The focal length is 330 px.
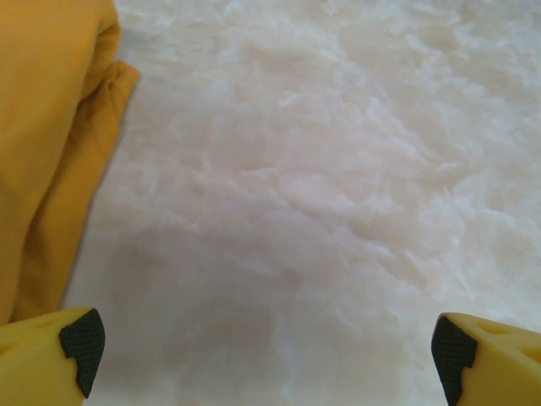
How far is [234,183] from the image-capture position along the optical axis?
0.643 feet

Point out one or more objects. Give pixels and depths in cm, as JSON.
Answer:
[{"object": "orange-yellow t-shirt", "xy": [46, 127], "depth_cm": 14.4}]

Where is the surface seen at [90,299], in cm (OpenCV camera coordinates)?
(-8.4, 4.5, 15.8)

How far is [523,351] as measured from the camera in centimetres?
7.0

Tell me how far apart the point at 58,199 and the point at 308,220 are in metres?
0.131

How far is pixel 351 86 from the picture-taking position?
245 millimetres

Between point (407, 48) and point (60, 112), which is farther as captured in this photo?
point (407, 48)

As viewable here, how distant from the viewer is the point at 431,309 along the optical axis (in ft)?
0.581

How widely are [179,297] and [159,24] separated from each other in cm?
20.5

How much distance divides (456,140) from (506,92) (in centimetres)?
7.9

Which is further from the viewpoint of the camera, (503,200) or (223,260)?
(503,200)

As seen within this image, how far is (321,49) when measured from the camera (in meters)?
0.259

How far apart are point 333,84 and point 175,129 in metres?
0.120

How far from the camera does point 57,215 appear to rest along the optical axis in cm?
16.1

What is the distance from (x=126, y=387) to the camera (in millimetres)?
144

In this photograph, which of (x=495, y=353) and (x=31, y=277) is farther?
(x=31, y=277)

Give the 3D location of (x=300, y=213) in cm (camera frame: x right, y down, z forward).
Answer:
(2.1, 0.4, 19.3)

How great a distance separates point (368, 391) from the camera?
0.155 m
